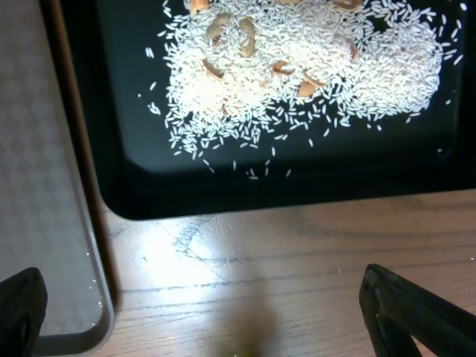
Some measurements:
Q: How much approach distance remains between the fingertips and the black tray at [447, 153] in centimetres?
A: 15.4
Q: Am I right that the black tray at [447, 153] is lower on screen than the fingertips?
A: no
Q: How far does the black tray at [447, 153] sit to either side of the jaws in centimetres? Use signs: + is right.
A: 18.8
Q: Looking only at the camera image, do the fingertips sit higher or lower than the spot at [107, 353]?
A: higher
